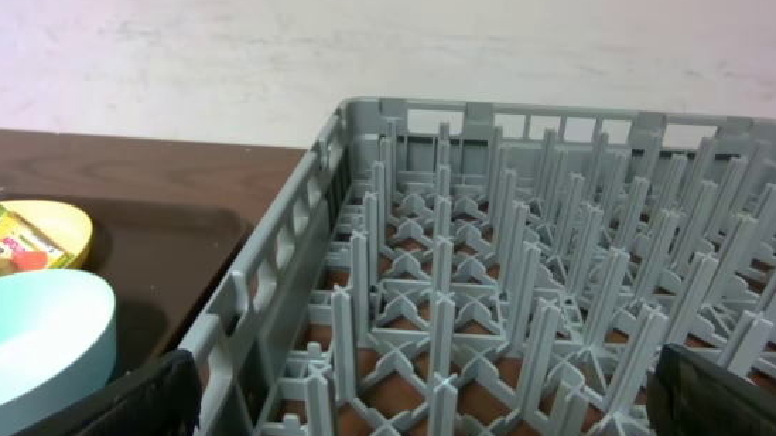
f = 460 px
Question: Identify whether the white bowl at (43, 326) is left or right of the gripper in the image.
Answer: Should be left.

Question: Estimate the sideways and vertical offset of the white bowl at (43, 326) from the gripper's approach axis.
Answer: Go 250 mm left and 118 mm down.

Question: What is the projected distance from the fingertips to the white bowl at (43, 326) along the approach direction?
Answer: I'd say 172 mm.

